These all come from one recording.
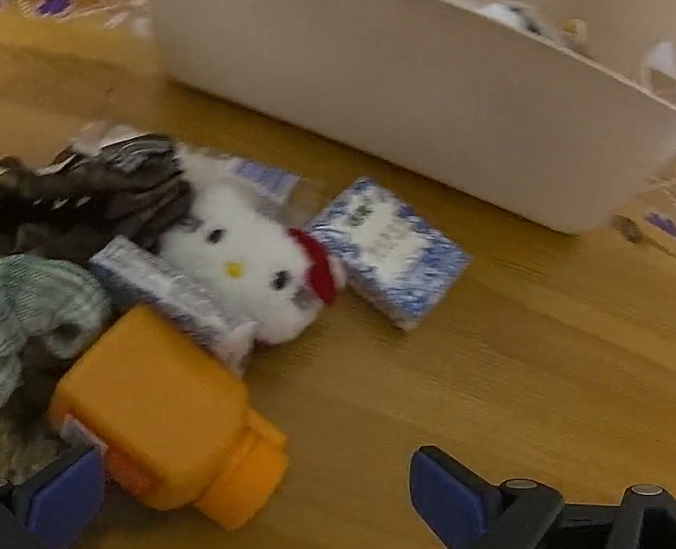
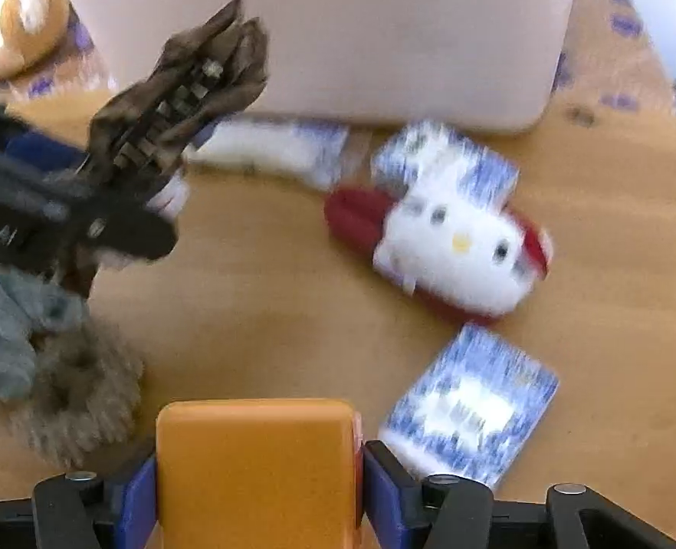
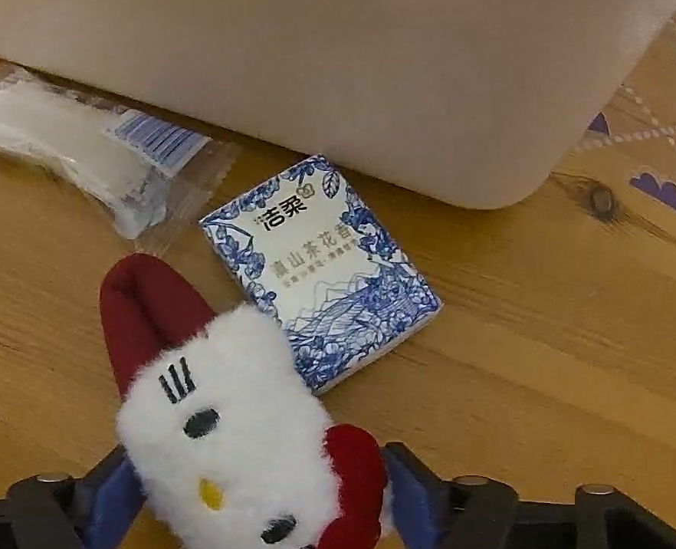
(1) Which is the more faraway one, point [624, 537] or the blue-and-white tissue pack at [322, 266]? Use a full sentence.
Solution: Of point [624, 537] and the blue-and-white tissue pack at [322, 266], the one sitting further away is the blue-and-white tissue pack at [322, 266].
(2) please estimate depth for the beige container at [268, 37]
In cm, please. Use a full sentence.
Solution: In this image, the depth of the beige container at [268, 37] is roughly 14.1 centimeters.
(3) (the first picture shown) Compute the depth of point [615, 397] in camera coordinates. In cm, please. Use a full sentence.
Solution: Seen from the camera, point [615, 397] lies at a depth of 27.2 centimeters.
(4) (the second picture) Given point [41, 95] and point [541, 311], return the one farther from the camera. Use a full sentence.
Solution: Between point [41, 95] and point [541, 311], the object deeper in the scene is point [41, 95].
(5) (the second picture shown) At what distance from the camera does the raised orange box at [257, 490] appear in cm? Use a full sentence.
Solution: Relative to the camera, the raised orange box at [257, 490] sits at a depth of 10.8 centimeters.
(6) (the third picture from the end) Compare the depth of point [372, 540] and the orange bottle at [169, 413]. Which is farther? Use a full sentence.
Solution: Depth comparison of point [372, 540] and the orange bottle at [169, 413]: the farther is point [372, 540].
